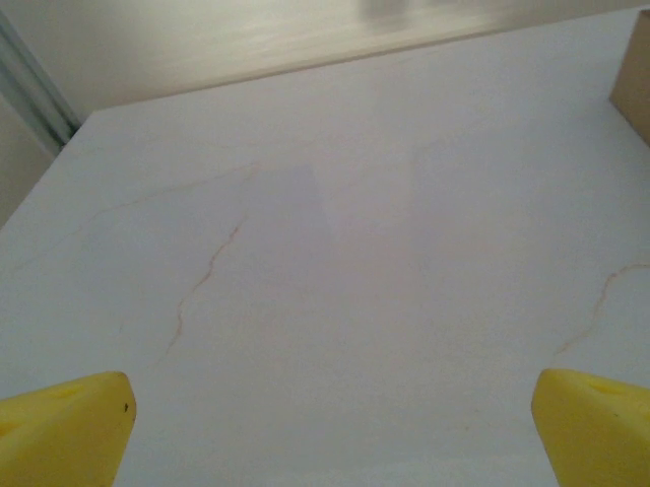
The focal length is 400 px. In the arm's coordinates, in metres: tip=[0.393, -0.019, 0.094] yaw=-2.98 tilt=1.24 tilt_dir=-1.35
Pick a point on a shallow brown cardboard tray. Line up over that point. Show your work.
Shallow brown cardboard tray: pixel (631, 95)
Going straight down, the gripper lands at: (367, 482)
Offset right in the image ≈ 0.185 m
Offset up in the image ≈ 0.204 m
Image right, in the arm's axes = (cos(yaw), sin(yaw)) = (cos(-2.98), sin(-2.98)) = (-0.987, -0.161)
Image up, in the arm's axes = (-sin(yaw), cos(yaw)) = (0.161, -0.987)
Move = offset right × image right + offset up × image up = 0.185 × (-0.987, -0.161) + 0.204 × (0.161, -0.987) = (-0.150, -0.231) m
Target = tip + move = (0.393, -0.019) + (-0.150, -0.231) = (0.243, -0.250) m
Length of the move = √((-0.150)² + (-0.231)²) = 0.275 m
Lined up already (within 0.02 m)? 0.275 ≥ 0.02, so no
